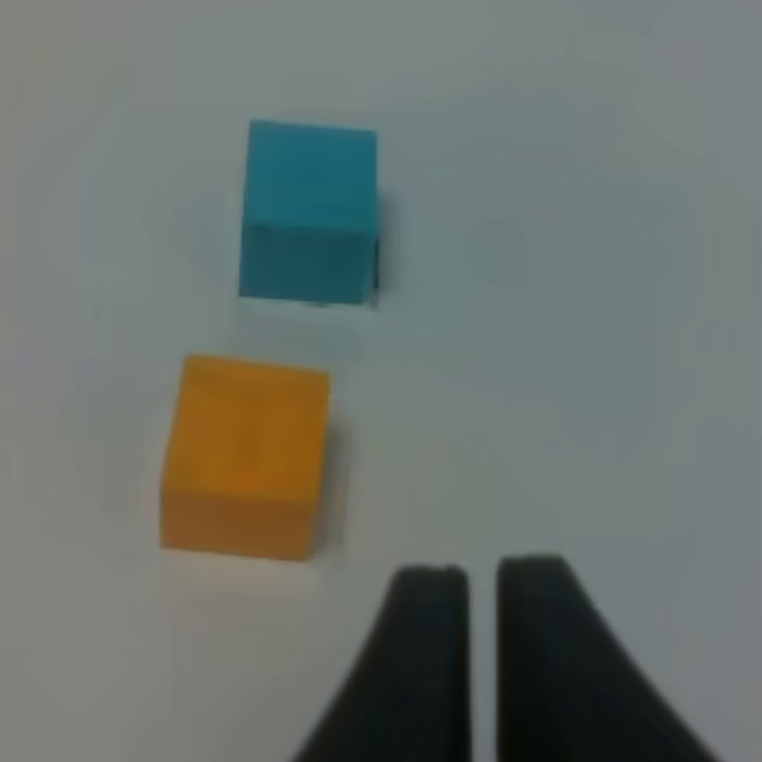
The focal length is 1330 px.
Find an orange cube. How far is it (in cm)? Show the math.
Pixel: (240, 481)
Edge pixels: (233, 552), (254, 365)
Size in the image = sqrt((254 - 233)^2 + (552 - 365)^2) = 188 px
Actual size ≈ 5.2 cm
Depth = focal length * actual size / size in the image = 1330 * 5.2 / 188 = 36.8 cm
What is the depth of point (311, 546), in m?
0.377
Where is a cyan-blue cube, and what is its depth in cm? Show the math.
Pixel: (311, 189)
Edge pixels: (306, 299), (316, 127)
Size in the image = sqrt((316 - 306)^2 + (299 - 127)^2) = 172 px
Actual size ≈ 5.4 cm
Depth = focal length * actual size / size in the image = 1330 * 5.4 / 172 = 41.8 cm
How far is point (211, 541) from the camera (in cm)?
36.6
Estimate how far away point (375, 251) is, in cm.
40.4
